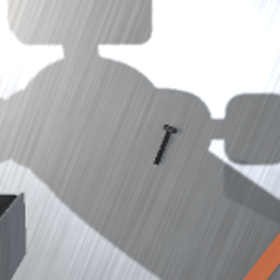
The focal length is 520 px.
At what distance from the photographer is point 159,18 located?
0.829 feet

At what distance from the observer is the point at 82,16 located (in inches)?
9.96

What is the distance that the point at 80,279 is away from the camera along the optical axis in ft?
0.919

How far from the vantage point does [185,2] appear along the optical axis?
25.1 cm
